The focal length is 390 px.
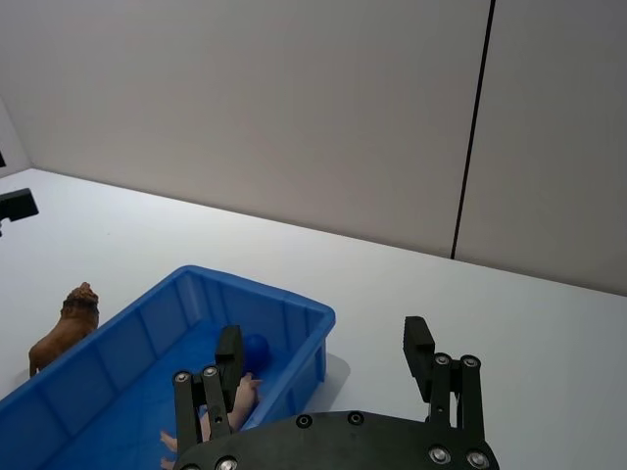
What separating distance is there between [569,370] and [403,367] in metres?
0.151

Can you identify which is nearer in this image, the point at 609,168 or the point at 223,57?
the point at 609,168

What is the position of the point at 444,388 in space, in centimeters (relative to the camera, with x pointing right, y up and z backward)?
(4.9, -5.6, -14.1)

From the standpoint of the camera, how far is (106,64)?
2.112 ft

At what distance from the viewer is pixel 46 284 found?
1.684ft

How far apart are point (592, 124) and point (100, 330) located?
498 mm

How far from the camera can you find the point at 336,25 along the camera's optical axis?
17.69 inches

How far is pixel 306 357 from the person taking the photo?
11.50 inches

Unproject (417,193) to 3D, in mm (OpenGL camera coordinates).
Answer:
(138, 55, -501)

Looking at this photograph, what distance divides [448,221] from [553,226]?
11.7cm

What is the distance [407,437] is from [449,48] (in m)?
0.412

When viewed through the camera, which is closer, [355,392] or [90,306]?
[355,392]

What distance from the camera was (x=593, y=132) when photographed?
381 mm

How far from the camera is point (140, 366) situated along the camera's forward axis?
364 mm

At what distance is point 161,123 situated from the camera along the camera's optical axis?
2.146 feet

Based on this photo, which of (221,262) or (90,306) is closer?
(90,306)

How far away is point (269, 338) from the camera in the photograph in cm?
38.4
